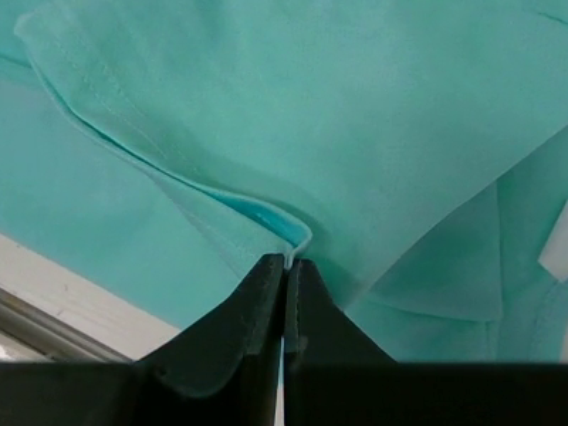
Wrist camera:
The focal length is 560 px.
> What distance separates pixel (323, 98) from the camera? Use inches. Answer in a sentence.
In camera coordinates, pixel (323, 98) has a depth of 7.8 in.
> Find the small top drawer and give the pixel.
No small top drawer in view, so I can't say.
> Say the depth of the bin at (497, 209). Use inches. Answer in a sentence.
I can't see the bin here.
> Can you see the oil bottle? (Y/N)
N
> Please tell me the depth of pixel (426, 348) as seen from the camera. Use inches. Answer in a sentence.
The range from the camera to pixel (426, 348) is 9.7 in.
